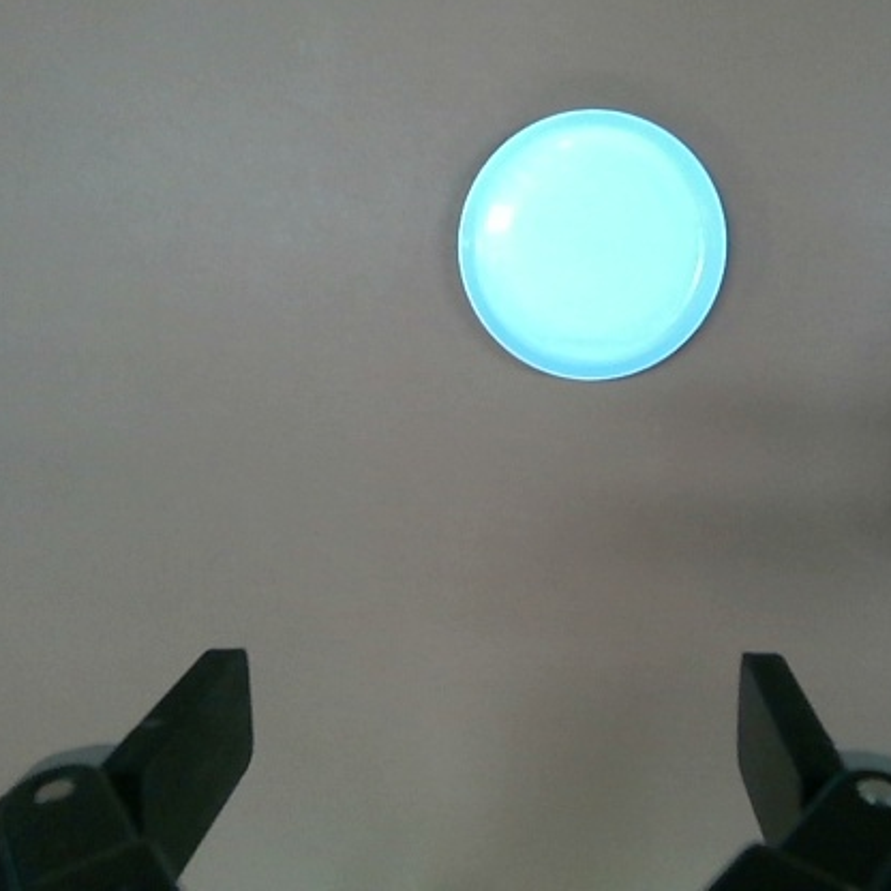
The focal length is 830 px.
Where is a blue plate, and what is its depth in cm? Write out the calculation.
Pixel: (594, 221)
Endpoints: (592, 110), (592, 380)
Span in pixels = 380 − 110 = 270 px
True span ≈ 18.6 cm
Depth = focal length × true span / span in pixels = 830 × 18.6 / 270 = 57.2 cm
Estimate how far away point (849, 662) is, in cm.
63.1
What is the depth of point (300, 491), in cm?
62.0
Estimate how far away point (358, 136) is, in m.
0.587
